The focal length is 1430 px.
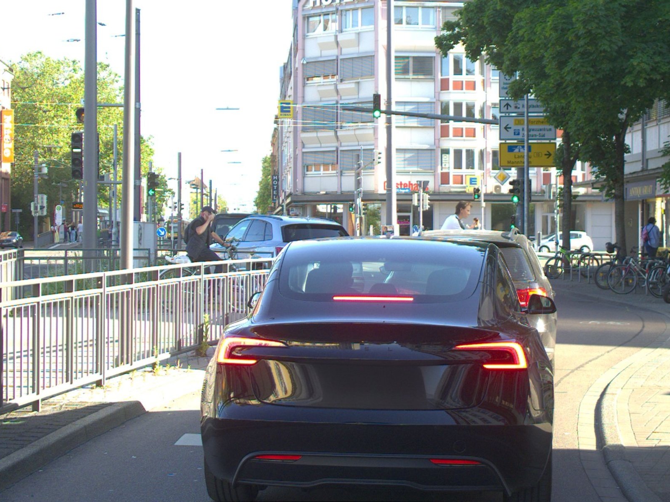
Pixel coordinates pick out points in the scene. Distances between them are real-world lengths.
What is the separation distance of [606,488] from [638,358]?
8.08 meters

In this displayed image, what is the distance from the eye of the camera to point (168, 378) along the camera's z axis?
12.9 m

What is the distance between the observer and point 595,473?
901cm

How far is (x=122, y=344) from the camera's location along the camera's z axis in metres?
11.9

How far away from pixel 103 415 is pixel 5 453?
179 centimetres

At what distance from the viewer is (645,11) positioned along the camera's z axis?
33.4 metres

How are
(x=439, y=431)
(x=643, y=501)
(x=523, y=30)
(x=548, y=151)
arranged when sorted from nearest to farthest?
1. (x=439, y=431)
2. (x=643, y=501)
3. (x=523, y=30)
4. (x=548, y=151)

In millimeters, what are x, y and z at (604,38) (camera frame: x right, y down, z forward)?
(5173, -4048, 27537)

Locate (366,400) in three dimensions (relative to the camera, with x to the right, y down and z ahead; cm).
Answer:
(15, 71, 684)

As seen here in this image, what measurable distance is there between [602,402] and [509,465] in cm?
576

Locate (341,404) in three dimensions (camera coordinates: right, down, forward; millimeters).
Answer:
(31, 729, 6866)

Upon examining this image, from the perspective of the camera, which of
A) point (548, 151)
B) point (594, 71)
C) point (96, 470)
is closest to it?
point (96, 470)

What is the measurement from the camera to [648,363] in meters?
15.9

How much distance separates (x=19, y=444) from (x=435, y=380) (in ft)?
11.1

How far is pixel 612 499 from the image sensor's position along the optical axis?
817cm

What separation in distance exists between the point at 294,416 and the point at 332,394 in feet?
0.78

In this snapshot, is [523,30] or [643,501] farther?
[523,30]

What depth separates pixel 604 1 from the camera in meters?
27.1

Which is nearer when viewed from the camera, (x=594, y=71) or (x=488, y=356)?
(x=488, y=356)

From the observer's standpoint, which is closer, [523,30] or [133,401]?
[133,401]

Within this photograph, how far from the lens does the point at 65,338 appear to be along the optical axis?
34.8ft

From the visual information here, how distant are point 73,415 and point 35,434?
80 cm

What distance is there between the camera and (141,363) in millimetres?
12424
